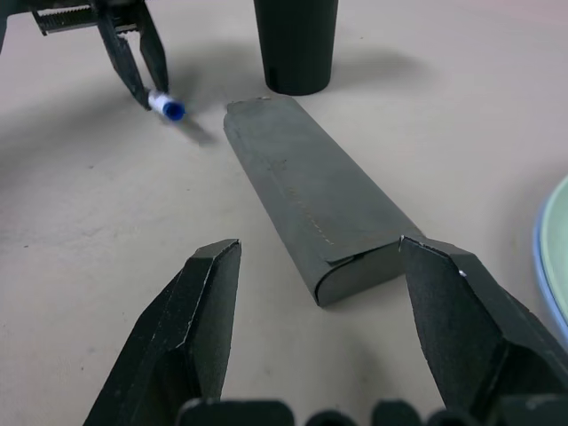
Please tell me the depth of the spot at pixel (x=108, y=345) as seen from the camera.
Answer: 5.7 inches.
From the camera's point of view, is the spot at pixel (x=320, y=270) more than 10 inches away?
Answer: No.
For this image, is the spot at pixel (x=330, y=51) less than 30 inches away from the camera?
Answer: Yes.
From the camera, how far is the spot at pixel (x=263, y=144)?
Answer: 7.7 inches.
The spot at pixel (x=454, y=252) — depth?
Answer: 3.2 inches.
